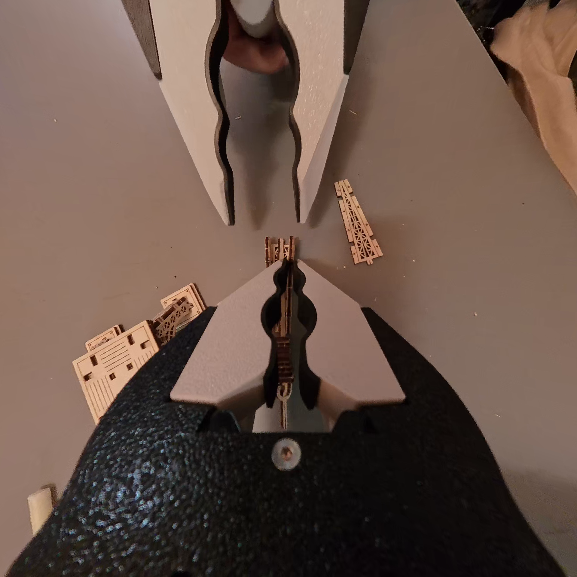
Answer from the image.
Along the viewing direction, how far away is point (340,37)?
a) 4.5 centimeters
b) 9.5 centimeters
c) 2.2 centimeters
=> b) 9.5 centimeters
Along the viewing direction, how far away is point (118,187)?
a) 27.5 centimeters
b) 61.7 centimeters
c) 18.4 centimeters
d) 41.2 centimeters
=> c) 18.4 centimeters
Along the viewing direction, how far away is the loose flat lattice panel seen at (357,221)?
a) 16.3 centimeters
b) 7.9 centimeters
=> a) 16.3 centimeters
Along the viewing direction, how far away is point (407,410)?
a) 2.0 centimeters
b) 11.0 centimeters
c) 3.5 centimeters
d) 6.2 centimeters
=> d) 6.2 centimeters
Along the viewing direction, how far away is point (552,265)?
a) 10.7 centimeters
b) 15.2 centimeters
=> b) 15.2 centimeters
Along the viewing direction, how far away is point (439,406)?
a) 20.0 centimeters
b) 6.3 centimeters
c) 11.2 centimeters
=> b) 6.3 centimeters
